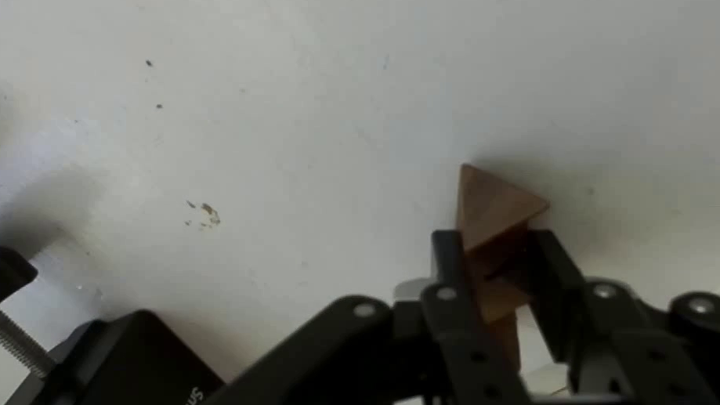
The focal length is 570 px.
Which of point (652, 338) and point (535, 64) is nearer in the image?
point (652, 338)

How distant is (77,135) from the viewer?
184 mm

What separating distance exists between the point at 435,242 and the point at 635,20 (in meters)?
0.075

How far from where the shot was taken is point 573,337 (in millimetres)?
128

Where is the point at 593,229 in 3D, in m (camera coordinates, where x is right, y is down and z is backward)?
(0.070, 0.008, -0.169)

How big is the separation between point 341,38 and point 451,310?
0.076 metres

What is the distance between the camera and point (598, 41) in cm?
13.8

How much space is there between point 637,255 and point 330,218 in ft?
0.314

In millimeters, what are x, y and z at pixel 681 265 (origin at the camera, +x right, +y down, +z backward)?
(98, 19, -170)

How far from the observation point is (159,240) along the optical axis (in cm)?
20.3

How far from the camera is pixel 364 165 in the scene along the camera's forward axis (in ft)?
0.562

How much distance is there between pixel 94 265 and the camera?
0.708 ft

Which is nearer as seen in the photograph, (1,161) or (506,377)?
(506,377)

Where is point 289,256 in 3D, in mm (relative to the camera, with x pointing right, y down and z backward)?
(-24, 18, -197)

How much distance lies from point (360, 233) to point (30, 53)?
109 millimetres

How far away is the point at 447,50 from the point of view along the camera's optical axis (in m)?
0.147

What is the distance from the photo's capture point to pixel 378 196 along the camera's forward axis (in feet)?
0.579

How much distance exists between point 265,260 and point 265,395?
0.106 meters

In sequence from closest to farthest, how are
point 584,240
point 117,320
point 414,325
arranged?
point 414,325, point 584,240, point 117,320

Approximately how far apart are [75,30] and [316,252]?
0.096 metres

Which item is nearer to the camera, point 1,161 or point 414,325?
point 414,325

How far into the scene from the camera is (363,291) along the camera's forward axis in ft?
0.656

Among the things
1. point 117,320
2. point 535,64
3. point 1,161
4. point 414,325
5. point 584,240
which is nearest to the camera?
point 414,325
